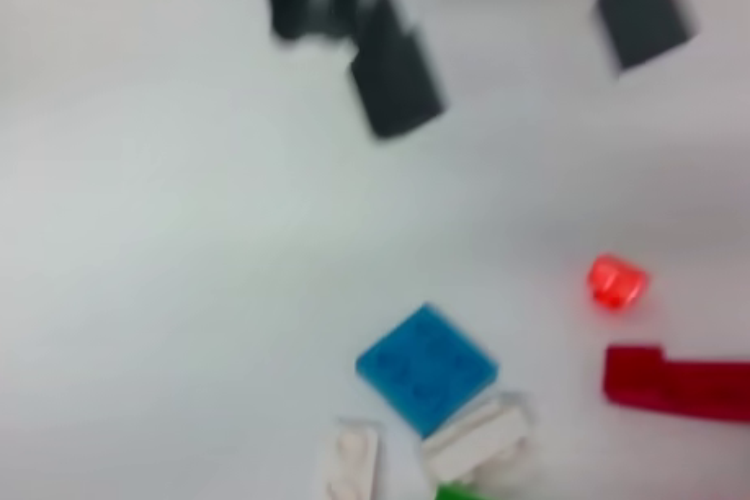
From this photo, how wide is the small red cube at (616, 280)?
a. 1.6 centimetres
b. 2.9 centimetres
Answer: a
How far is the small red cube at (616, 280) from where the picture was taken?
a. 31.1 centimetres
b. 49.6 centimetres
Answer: a
